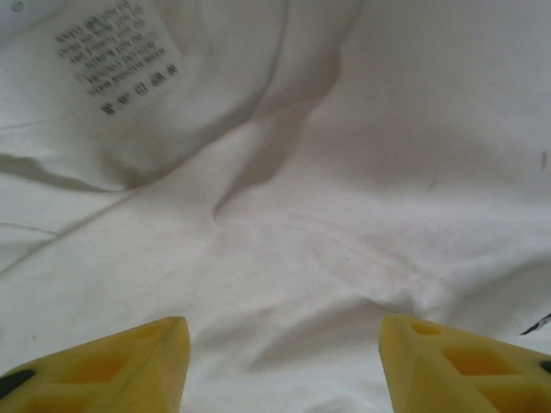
(1) Depth to pixel (413, 368), please. Answer in inches. Roughly is fine.
Solution: 3 in
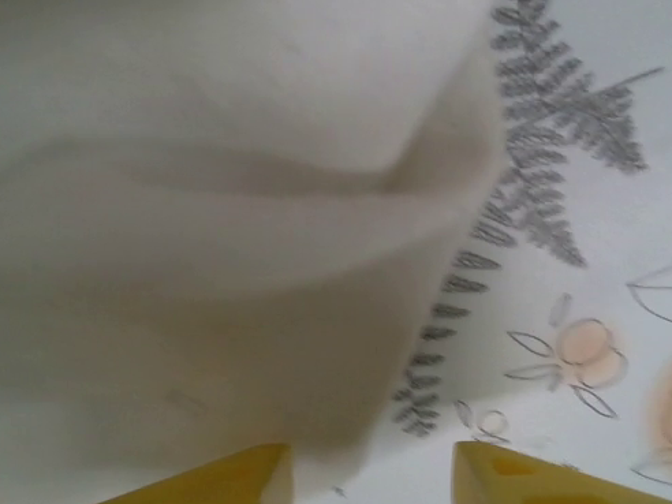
(2) Depth to pixel (323, 157), please. Answer in inches. Roughly is fine.
Solution: 3 in
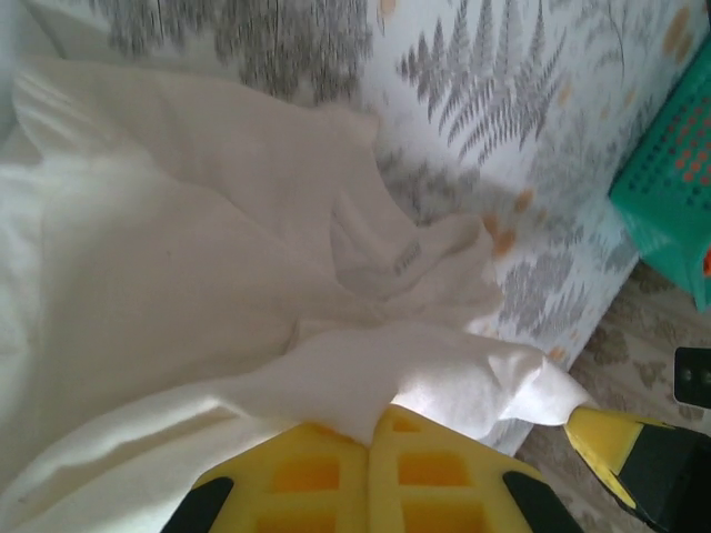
(3) Depth to pixel (61, 337), please. Answer in inches. Roughly is fine.
Solution: 5 in
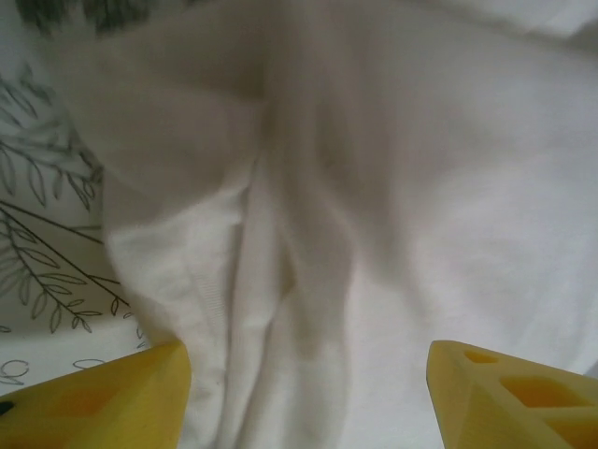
(4) Depth to pixel (439, 240), please. Answer in inches. Roughly is fine.
Solution: 5 in
